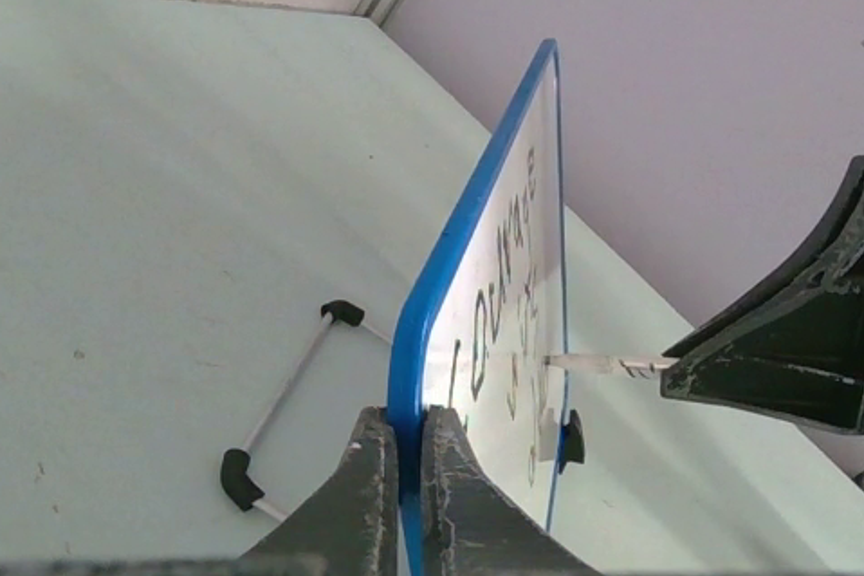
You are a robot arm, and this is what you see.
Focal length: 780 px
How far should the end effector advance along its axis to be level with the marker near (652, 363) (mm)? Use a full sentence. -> In the gripper's forward direction, the gap from the tips to the marker near (652, 363) measures 130 mm.
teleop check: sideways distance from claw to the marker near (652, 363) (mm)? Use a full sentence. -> The TCP must translate sideways to align with the marker near (652, 363), by 103 mm to the right.
